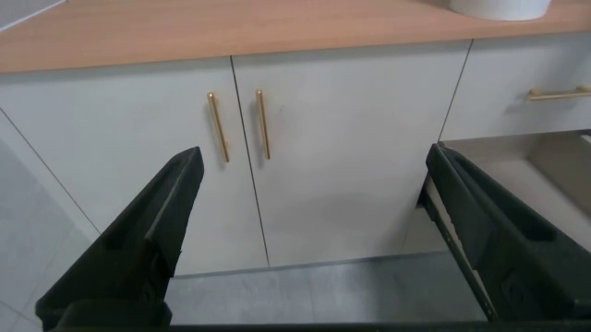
Question: checking depth order, the spot at column 284, row 190 or the spot at column 163, row 48 nearer the camera?
Answer: Going with the spot at column 163, row 48.

Question: Let me know how far beyond the spot at column 111, row 124 the spot at column 190, row 273 sits along the viewing direction.
Answer: Estimated 0.376 metres.

Question: Distance of the spot at column 171, row 79 from camera < 1 metre?
Answer: yes

Question: Pick the farther one: the spot at column 199, row 84 or the spot at column 252, row 314.
Answer: It would be the spot at column 252, row 314.

Question: Next, the distance between the spot at column 163, row 48 and the spot at column 284, row 190.
Answer: Roughly 0.397 metres.

Question: How far is it from the spot at column 171, row 79 over to the spot at column 252, row 314?
Answer: roughly 0.783 metres

